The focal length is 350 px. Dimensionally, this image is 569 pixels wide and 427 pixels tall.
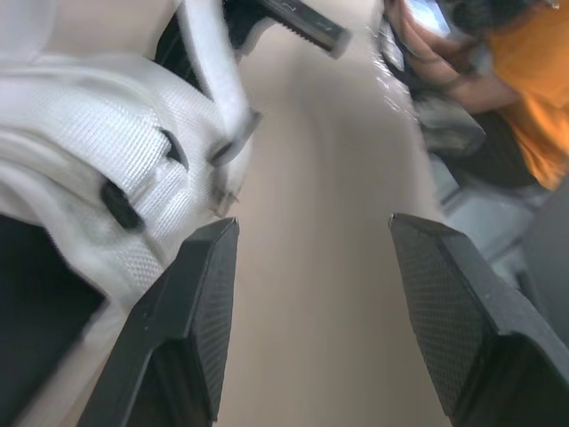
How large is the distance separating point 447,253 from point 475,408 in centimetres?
2.8

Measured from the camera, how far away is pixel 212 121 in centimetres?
13.3

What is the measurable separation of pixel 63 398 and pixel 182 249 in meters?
0.096

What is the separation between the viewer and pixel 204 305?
0.065 m

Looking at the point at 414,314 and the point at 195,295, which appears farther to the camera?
the point at 414,314

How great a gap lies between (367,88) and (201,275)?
0.328 m

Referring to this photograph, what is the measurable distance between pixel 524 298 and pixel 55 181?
4.36 inches

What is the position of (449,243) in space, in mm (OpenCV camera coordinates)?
(34, 6, 72)

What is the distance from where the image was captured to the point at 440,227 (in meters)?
0.080

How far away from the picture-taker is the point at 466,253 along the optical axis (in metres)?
0.070

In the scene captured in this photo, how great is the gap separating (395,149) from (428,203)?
58mm

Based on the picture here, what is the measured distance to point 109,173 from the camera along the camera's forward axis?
0.093 metres

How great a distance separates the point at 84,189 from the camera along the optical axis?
0.094m

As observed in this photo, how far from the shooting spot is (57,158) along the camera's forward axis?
9.2 centimetres

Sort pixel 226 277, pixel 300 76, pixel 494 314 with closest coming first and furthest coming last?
pixel 494 314 → pixel 226 277 → pixel 300 76

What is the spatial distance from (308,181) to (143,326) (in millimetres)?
182

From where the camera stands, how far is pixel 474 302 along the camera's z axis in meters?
0.060

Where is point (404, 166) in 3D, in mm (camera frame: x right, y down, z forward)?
(105, -41, 310)

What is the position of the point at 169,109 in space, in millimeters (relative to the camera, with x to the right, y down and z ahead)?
(-39, -34, 116)

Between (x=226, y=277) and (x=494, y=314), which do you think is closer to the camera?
(x=494, y=314)

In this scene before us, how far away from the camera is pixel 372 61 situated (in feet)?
1.276

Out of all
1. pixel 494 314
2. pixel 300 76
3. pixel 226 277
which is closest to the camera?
pixel 494 314
